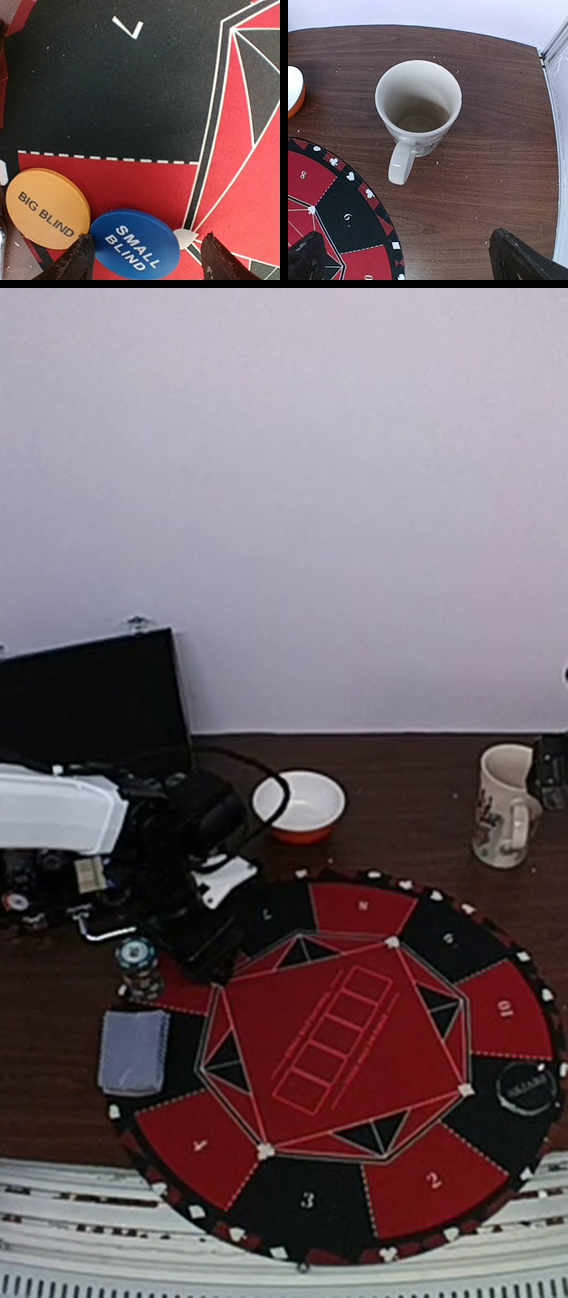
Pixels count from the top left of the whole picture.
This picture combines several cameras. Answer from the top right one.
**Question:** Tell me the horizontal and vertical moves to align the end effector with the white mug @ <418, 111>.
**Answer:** Right: 20 millimeters and up: 2 millimeters

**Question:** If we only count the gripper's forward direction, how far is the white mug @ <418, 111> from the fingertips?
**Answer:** 245 millimeters

